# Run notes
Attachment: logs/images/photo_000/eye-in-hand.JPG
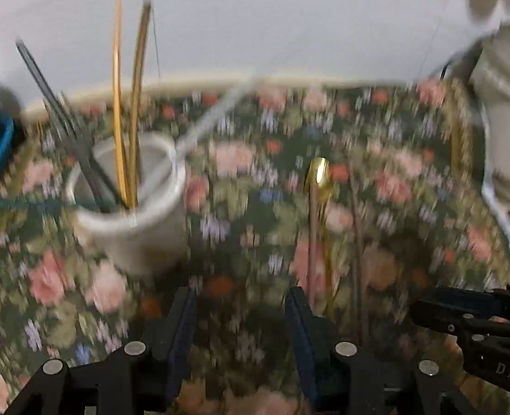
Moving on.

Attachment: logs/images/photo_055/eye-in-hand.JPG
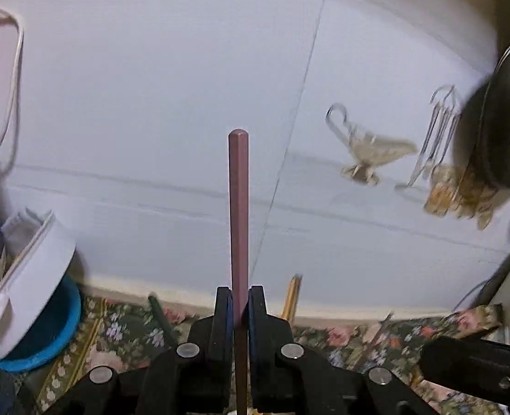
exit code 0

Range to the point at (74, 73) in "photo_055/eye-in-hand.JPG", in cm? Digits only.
23.9

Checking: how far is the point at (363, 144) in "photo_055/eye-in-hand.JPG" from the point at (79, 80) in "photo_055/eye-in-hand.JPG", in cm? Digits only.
32.8

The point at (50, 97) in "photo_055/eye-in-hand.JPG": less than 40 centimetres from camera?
yes

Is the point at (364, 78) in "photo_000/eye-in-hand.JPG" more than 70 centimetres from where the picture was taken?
no

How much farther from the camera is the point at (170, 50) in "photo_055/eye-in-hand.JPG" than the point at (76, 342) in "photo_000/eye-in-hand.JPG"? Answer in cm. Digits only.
5.4

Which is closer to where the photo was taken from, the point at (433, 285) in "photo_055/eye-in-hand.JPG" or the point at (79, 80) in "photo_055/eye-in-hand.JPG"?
point at (79, 80) in "photo_055/eye-in-hand.JPG"

